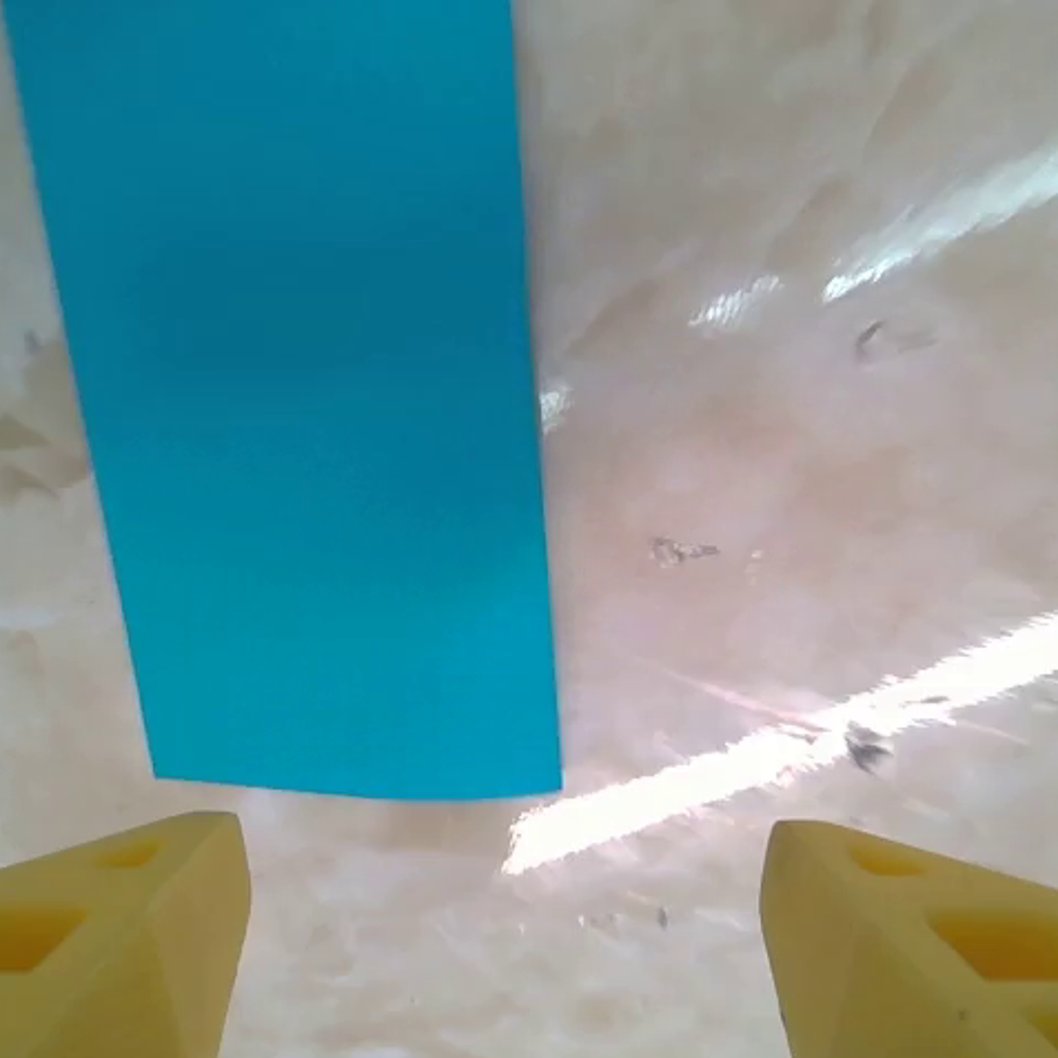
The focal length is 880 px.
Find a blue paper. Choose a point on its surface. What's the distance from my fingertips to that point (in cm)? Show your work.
Where the fingertips would meet: pixel (505, 858), depth: about 9.4 cm
Blue paper: pixel (282, 178), depth: about 16.4 cm
Ahead = object depth - fingertip depth = 16.4 - 9.4 = 7.0 cm
Right of the fingertips: about -4.2 cm
Down from the fingertips: about -10.3 cm
Straight-line distance = sqrt(ahead^2 + right^2 + down^2) = sqrt(7.0^2 + (-4.2)^2 + (-10.3)^2) = 13.1 cm
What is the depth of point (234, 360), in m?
0.17
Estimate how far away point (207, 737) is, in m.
0.20
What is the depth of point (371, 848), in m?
0.20
